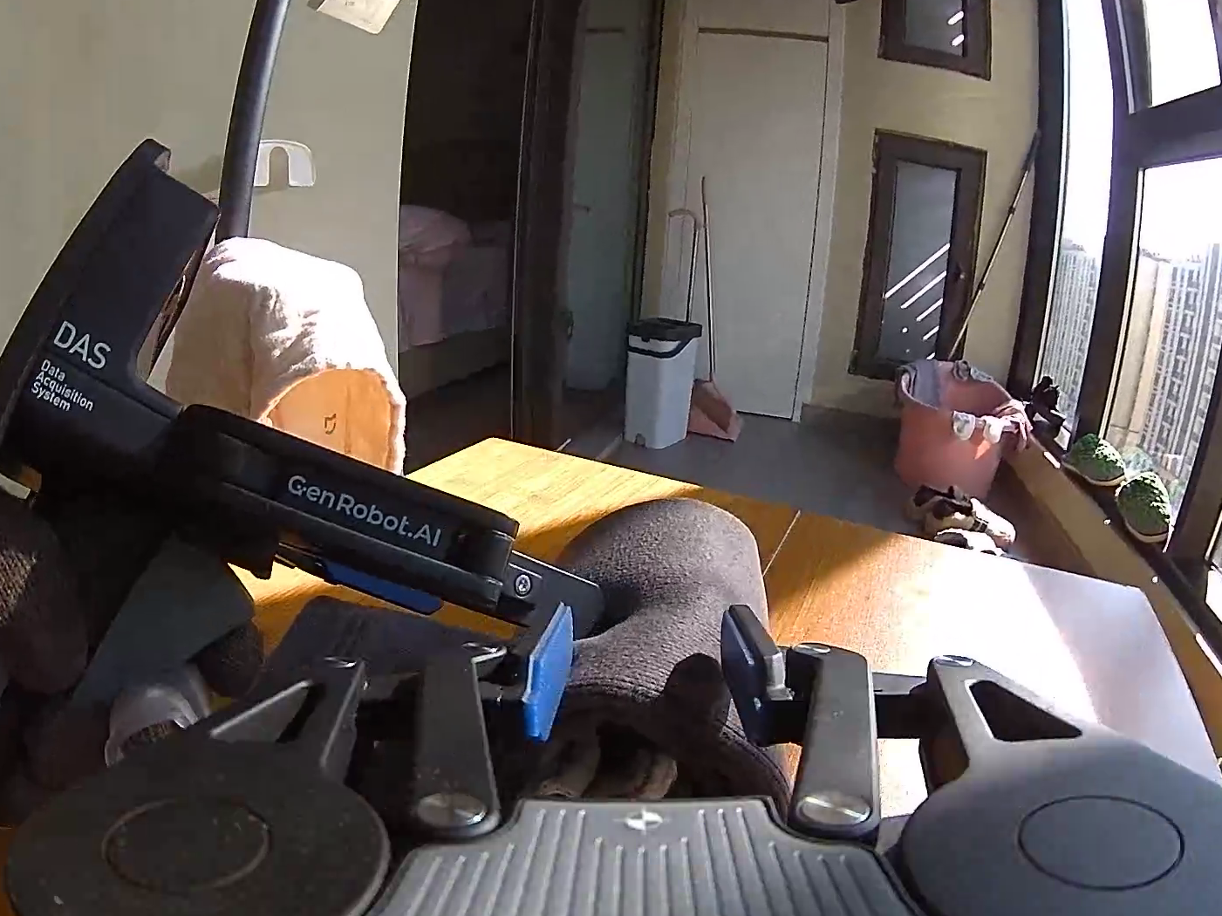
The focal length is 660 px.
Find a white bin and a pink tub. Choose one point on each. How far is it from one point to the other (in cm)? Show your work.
White bin: at (662, 347), depth ≈ 203.6 cm
Pink tub: at (933, 469), depth ≈ 189.0 cm
Gap in the image plane ≈ 91.8 cm
Depth gap = 203.6 - 189.0 = 14.6 cm
Straight-line distance = √(gap in the image plane² + depth gap²) = √(91.8² + 14.6²) = 93.0 cm
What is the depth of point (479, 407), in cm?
218.1
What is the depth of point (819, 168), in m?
2.29
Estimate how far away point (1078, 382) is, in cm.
181.9
